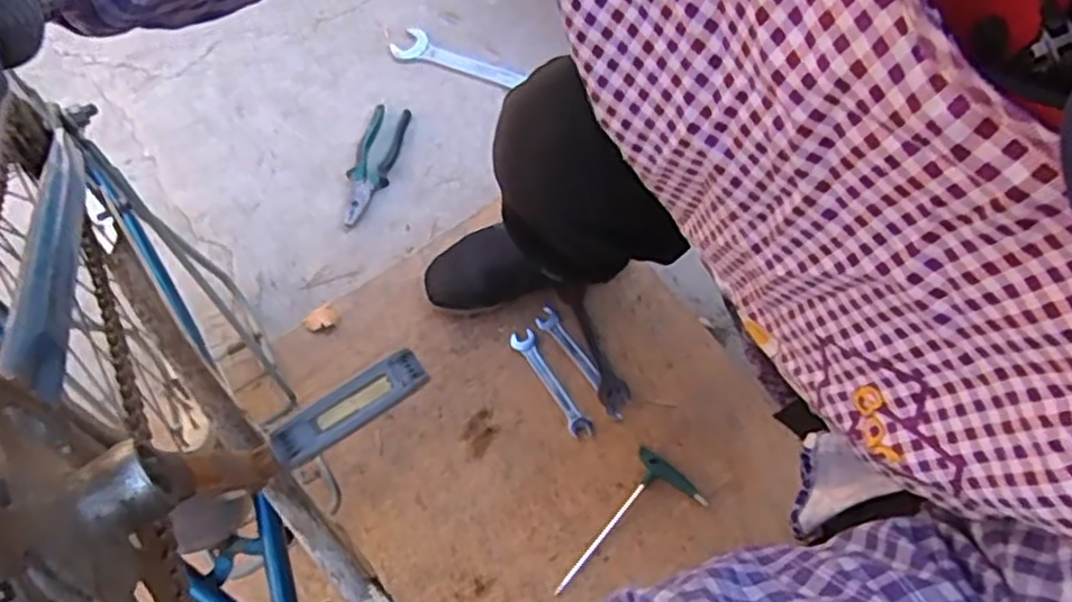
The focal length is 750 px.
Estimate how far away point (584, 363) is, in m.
0.870
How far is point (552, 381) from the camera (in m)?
0.867
